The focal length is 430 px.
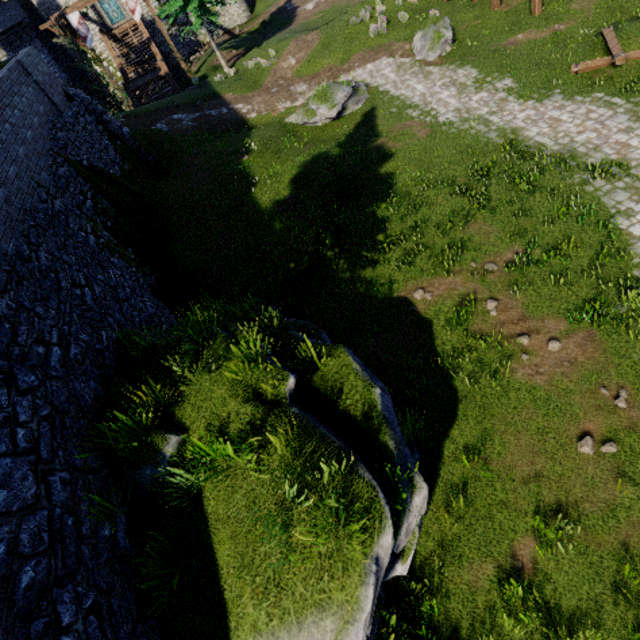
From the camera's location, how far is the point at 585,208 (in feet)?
37.5

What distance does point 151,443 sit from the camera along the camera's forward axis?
6823mm

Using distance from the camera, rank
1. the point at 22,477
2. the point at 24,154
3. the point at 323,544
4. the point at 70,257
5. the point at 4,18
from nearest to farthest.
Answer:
1. the point at 323,544
2. the point at 22,477
3. the point at 70,257
4. the point at 24,154
5. the point at 4,18

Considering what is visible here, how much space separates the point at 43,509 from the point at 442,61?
23.5 meters

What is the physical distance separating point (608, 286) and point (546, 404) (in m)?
3.47

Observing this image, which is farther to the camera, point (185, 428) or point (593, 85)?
point (593, 85)

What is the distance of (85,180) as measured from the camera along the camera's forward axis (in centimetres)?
1444

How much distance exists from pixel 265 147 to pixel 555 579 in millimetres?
18832

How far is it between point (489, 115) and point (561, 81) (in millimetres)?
2616

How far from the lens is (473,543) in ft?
25.9

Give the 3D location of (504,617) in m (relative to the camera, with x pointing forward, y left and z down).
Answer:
(6.98, -2.94, 4.73)

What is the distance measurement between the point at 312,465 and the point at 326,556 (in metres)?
1.13

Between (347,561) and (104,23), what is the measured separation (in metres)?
45.8

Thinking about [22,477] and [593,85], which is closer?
[22,477]

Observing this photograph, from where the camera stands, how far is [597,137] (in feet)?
43.9

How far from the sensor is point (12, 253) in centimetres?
891

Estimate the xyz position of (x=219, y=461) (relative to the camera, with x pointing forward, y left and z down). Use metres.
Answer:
(6.61, 1.51, 2.12)

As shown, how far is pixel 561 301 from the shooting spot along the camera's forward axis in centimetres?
1025

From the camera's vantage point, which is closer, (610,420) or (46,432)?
(46,432)

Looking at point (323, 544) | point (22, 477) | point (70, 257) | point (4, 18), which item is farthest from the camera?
point (4, 18)

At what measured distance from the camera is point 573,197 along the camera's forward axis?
39.2 ft

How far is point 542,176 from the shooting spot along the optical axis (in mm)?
13197

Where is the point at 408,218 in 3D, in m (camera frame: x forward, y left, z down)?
(14.32, -2.97, -3.43)
